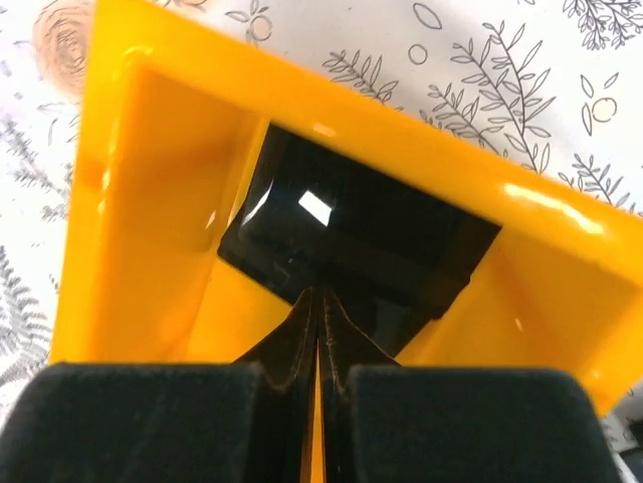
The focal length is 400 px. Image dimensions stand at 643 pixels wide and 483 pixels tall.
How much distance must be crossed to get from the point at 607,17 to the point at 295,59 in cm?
9.7

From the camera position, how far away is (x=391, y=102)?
137 mm

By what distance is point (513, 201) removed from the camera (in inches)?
2.67

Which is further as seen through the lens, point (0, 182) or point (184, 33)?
point (0, 182)

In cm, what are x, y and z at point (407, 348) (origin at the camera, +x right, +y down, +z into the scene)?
(3.6, 4.3, 16.4)

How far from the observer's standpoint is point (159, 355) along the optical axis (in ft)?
0.519

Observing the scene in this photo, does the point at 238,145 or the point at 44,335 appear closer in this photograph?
the point at 238,145

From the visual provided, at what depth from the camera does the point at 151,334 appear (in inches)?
5.50

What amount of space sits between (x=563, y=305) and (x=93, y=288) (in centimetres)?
11.0

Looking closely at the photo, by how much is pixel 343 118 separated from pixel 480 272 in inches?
3.92

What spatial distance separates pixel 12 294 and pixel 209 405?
9.27 inches

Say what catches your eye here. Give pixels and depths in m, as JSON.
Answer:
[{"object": "yellow bin", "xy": [151, 201], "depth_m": 0.099}]

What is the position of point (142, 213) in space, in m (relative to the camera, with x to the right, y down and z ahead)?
(-0.045, -0.008, 0.097)

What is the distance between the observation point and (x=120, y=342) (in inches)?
4.60

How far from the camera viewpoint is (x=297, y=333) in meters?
0.098

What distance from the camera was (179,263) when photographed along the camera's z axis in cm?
13.7

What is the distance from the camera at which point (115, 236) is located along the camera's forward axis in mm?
90

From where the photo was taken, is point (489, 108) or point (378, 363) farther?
point (489, 108)
